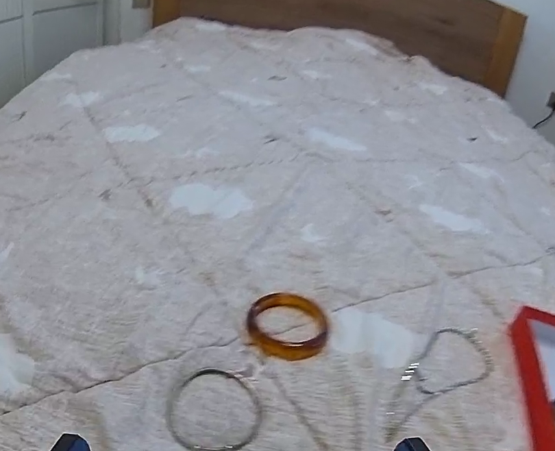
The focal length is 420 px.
What's the camera's distance to pixel <126, 30>?
[A] 10.460 m
[B] 3.233 m
[C] 1.797 m
[D] 5.815 m
C
Which is farther out, pixel <140, 189> or pixel <548, 121>?
[A] pixel <548, 121>
[B] pixel <140, 189>
A
Depth to pixel <545, 229>, please.
[A] 0.358 m
[B] 0.713 m
B
checking depth order, pixel <342, 343> or pixel <527, 103> nearer the camera?
[A] pixel <527, 103>
[B] pixel <342, 343>
B
Length of the straight line joining pixel <218, 199> and pixel <342, 343>?
[A] 0.521 m
[B] 0.125 m
[C] 0.255 m
[D] 1.064 m
C
